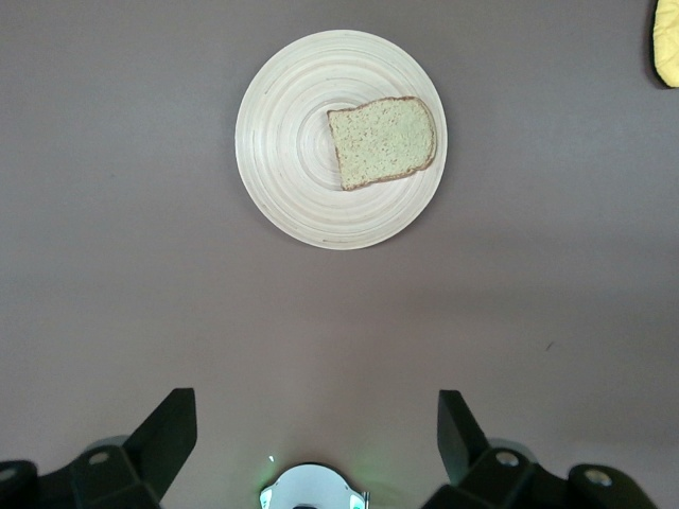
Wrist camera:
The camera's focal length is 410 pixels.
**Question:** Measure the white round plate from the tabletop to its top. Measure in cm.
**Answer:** Its top is 3.4 centimeters up.

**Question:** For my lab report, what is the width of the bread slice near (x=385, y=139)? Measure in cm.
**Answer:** It's about 14.3 centimeters across.

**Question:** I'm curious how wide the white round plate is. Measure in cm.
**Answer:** It measures about 29.8 centimeters.

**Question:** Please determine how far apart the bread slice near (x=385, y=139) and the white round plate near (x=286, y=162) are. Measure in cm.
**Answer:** Roughly 15.1 centimeters in a straight line.

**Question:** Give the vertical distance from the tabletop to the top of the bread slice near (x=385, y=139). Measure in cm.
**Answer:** Its top is 4.6 centimeters up.

